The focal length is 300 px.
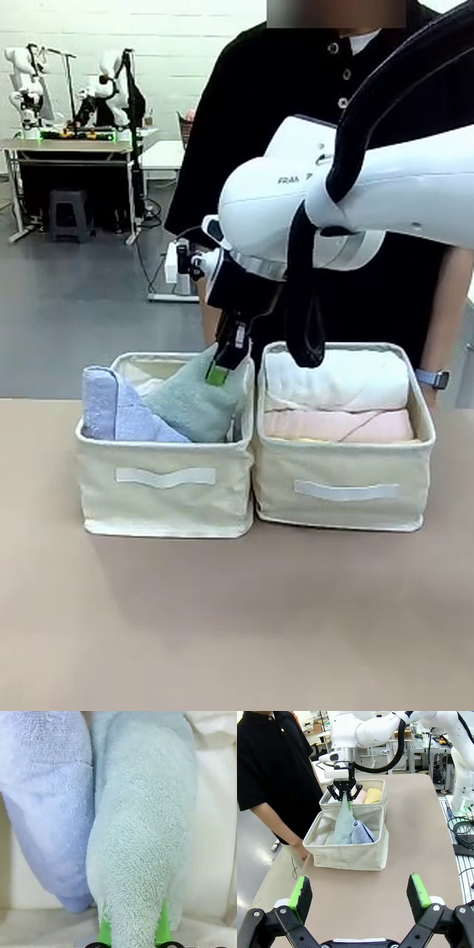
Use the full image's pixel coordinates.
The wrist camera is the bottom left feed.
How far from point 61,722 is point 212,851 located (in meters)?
0.20

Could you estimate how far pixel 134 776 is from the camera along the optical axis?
149 millimetres

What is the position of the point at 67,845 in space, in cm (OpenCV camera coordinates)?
(-3.9, 1.2, 22.4)

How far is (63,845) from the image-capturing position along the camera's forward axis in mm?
224

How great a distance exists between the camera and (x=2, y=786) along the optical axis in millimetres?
196

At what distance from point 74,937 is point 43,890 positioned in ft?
0.28

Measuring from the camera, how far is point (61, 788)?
0.640 ft

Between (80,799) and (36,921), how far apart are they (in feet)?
0.45

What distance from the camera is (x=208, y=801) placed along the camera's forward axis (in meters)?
0.30

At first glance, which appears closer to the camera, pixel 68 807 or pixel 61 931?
pixel 68 807

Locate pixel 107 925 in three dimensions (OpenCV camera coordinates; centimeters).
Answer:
(-0.5, 4.0, 11.9)

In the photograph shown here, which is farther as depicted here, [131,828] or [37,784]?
[37,784]

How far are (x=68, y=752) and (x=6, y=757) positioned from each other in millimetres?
41

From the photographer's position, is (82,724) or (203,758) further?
(203,758)

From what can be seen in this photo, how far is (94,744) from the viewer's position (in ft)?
0.70

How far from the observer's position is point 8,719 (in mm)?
153

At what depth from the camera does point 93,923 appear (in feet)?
0.84
